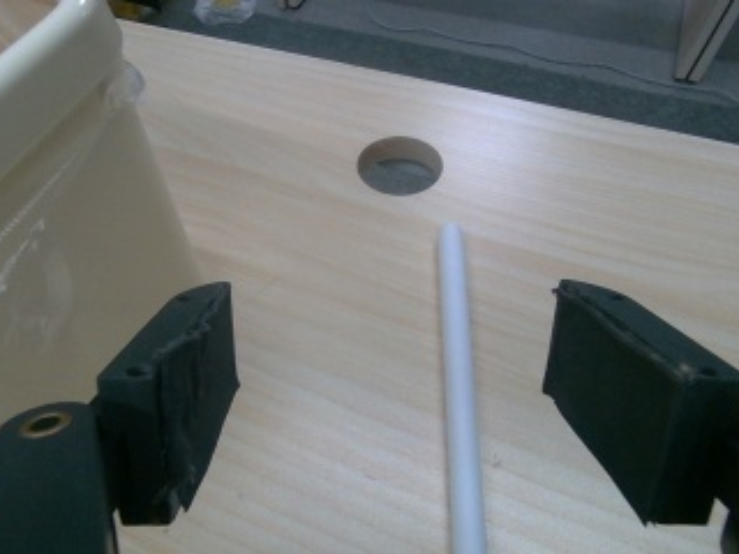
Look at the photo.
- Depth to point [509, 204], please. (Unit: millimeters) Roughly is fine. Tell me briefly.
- 279 mm.
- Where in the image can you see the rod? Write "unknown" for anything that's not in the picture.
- [460, 347]
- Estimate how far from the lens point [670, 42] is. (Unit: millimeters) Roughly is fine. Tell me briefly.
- Roughly 1468 mm from the viewpoint.
